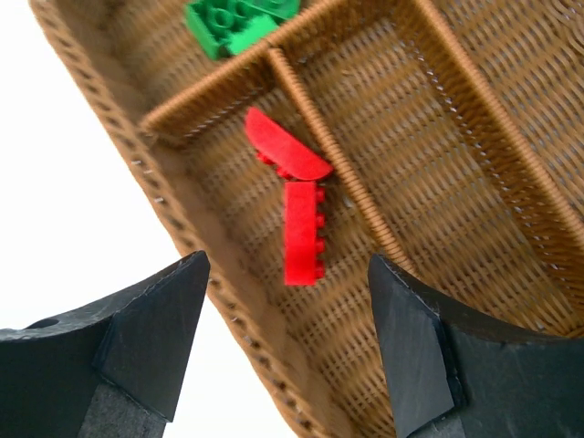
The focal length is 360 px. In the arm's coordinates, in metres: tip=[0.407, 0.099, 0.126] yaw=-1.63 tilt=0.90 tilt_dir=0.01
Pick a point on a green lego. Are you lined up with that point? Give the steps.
Green lego: at (239, 20)
Going straight down, the gripper lands at: (301, 250)
Offset right in the image ≈ -0.040 m
Offset up in the image ≈ 0.147 m
Image right, in the arm's axes = (cos(yaw), sin(yaw)) = (cos(-1.63), sin(-1.63)) = (-0.059, -0.998)
Image up, in the arm's axes = (-sin(yaw), cos(yaw)) = (0.998, -0.059)
Move = offset right * image right + offset up * image up = -0.040 * (-0.059, -0.998) + 0.147 * (0.998, -0.059) = (0.149, 0.031) m
Target = tip + move = (0.407, 0.099) + (0.149, 0.031) = (0.556, 0.130) m
Distance to move = sqrt(0.149^2 + 0.031^2) = 0.152 m
Lined up (within 0.02 m)? 0.152 >= 0.02, so no
